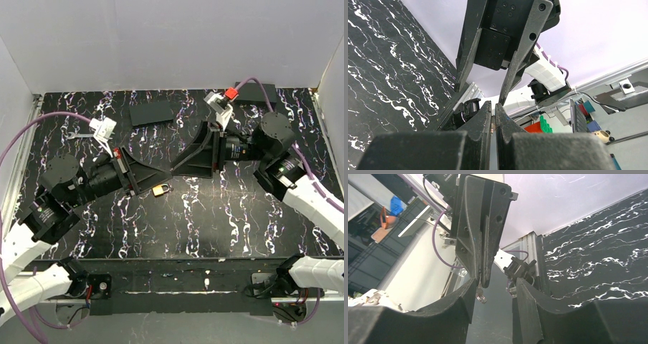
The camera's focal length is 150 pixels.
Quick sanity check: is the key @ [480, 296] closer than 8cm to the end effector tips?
yes

